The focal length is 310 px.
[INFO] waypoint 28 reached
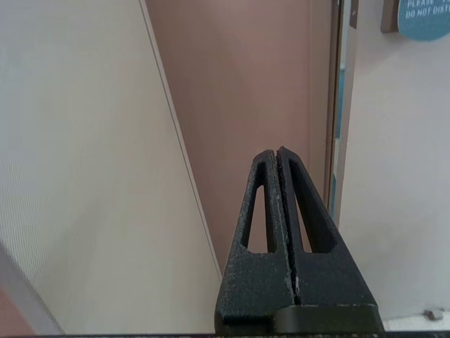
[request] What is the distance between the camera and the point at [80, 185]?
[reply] Approximately 29.3 cm
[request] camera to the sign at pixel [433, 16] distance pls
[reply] Approximately 45.4 cm
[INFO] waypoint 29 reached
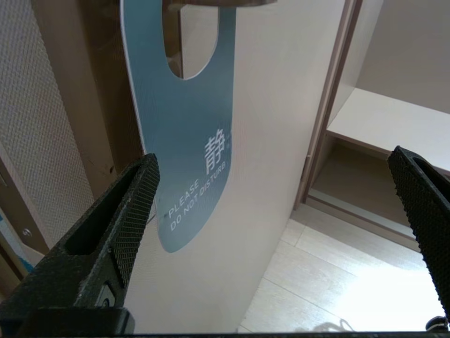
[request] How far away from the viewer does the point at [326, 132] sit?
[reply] Approximately 107.2 cm
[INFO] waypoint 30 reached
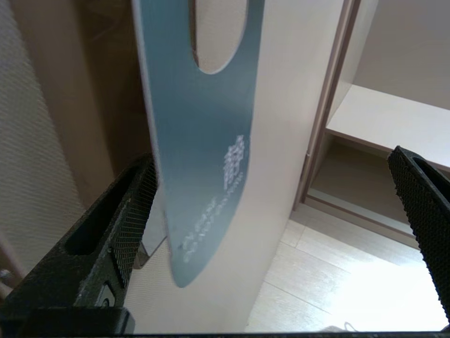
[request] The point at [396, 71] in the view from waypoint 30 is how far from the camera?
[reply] Approximately 111.9 cm
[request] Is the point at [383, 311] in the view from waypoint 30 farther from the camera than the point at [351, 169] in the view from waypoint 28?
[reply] Yep
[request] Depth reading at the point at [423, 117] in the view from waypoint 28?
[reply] Approximately 50.9 cm
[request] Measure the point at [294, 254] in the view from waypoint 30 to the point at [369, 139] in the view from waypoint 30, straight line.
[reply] Approximately 48.8 cm
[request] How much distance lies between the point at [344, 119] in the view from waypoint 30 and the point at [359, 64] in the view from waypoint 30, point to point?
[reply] Approximately 27.2 cm
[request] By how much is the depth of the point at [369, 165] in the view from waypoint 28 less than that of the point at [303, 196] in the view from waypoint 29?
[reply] 70.6 cm
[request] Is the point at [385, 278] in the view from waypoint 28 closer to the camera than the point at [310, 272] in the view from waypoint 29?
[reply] Yep
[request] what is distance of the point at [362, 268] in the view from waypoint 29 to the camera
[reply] Approximately 109.8 cm
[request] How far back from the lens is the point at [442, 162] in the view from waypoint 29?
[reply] Approximately 97.2 cm
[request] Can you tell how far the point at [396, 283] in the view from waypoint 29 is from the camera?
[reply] Approximately 106.2 cm
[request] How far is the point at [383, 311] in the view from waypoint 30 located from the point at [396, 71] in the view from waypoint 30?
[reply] Approximately 87.0 cm
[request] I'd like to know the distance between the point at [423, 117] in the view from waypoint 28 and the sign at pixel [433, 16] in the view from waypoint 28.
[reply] Approximately 15.9 cm
